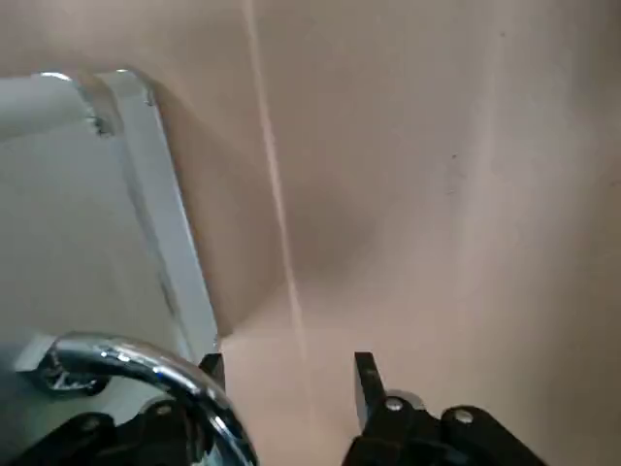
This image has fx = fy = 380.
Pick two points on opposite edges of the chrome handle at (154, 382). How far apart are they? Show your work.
Actual size: about 6.3 cm
Opposite edges: (69, 333), (247, 436)
Size in pixels = sqrt((247 - 69)^2 + (436 - 333)^2) = 206 px
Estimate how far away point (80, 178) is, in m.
0.161
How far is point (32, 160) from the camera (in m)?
0.139
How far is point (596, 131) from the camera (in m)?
0.264
